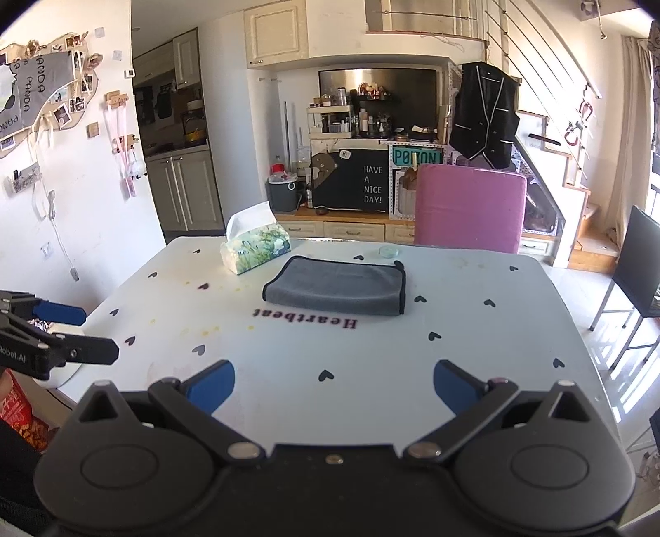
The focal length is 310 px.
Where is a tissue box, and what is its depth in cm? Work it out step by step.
Location: (260, 245)
Edge pixels: (223, 262), (286, 232)
Apparent size = sqrt((286 - 223)^2 + (262 - 232)^2) = 70 px
Physical size ≈ 18.9 cm
Distance = focal length * physical size / apparent size = 310 * 18.9 / 70 = 83.7 cm
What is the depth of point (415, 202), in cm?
213.6
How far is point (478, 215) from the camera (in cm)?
184.4
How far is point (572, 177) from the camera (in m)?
1.69
